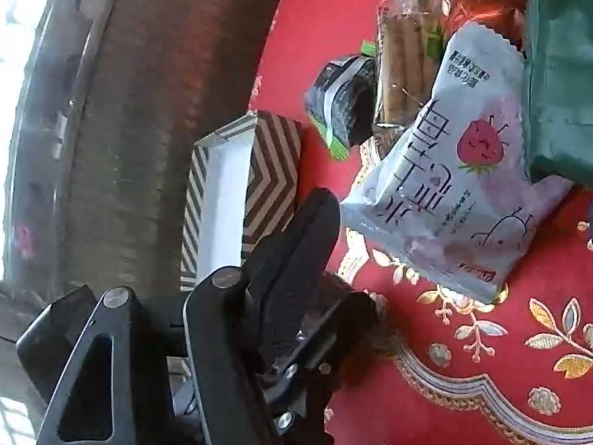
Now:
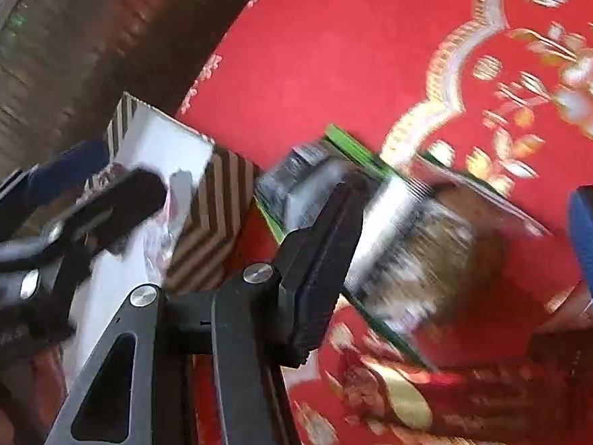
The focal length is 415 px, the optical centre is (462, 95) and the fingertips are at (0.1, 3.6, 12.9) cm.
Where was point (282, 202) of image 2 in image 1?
[320, 100]
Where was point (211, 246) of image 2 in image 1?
[277, 194]
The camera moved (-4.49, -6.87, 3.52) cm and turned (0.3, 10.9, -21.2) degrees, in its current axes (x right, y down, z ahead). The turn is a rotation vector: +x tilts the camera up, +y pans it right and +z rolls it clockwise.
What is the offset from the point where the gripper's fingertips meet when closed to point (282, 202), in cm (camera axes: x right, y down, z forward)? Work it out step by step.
Match in image 1: (320, 100)
Lens distortion: too large to triangulate
Estimated depth ≈ 15.3 cm
Right of the camera ≈ -7.3 cm
Down from the camera ≈ 4.3 cm
Offset = (right, down, depth) − fingertips = (-7.3, 4.3, 15.3) − (0.1, 3.6, 12.9) = (-7.4, 0.7, 2.4) cm
Would the fingertips close on that exact spot? no
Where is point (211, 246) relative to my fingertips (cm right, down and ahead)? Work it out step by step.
Match in image 1: (277, 194)
Lens distortion: too large to triangulate
Estimated depth ≈ 17.7 cm
Right of the camera ≈ -13.1 cm
Down from the camera ≈ 7.9 cm
Offset = (right, down, depth) − fingertips = (-13.1, 7.9, 17.7) − (0.1, 3.6, 12.9) = (-13.2, 4.3, 4.8) cm
Would the fingertips close on that exact spot? no
